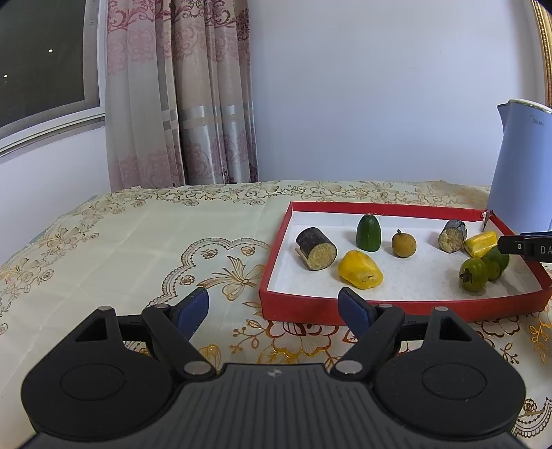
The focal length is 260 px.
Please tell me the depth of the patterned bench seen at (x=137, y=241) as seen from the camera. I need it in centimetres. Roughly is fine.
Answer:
Its depth is about 34 centimetres.
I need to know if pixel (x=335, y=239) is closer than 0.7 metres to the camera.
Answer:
yes
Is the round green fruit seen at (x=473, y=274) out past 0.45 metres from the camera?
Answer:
no
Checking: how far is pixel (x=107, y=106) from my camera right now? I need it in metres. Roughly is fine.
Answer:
About 0.66 metres from the camera.
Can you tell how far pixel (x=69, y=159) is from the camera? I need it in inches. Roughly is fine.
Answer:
The camera is 25 inches from pixel (x=69, y=159).
